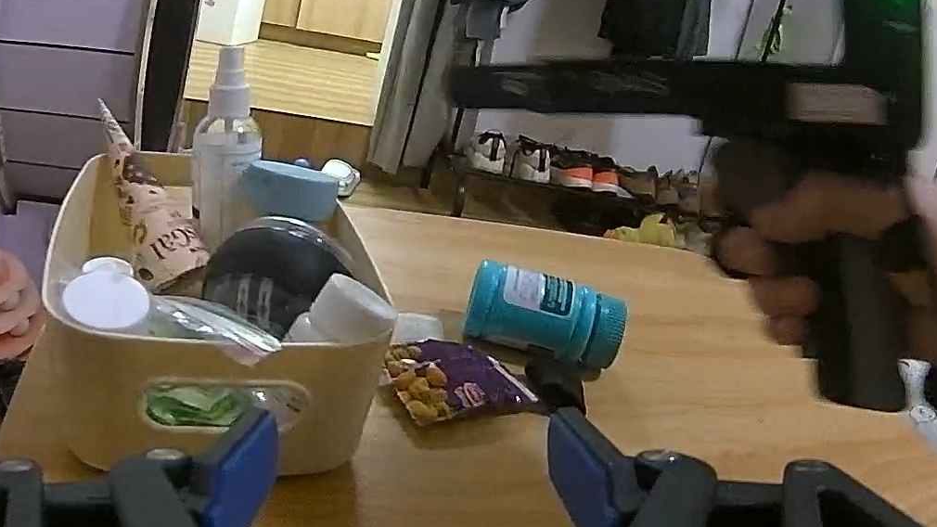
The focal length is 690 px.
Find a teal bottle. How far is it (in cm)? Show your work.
Position in the image: (545, 313)
Opposite edges: (469, 294), (621, 341)
Size in the image = sqrt((621 - 469)^2 + (341 - 294)^2) = 159 px
True size ≈ 9.5 cm
Depth = focal length * true size / size in the image = 690 * 9.5 / 159 = 41.2 cm
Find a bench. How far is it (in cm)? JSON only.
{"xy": [700, 428], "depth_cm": 37.5}
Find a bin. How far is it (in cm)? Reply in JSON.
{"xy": [160, 371], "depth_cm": 22.2}
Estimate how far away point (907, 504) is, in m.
0.33
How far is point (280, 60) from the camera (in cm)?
300.4
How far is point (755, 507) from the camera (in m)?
0.09
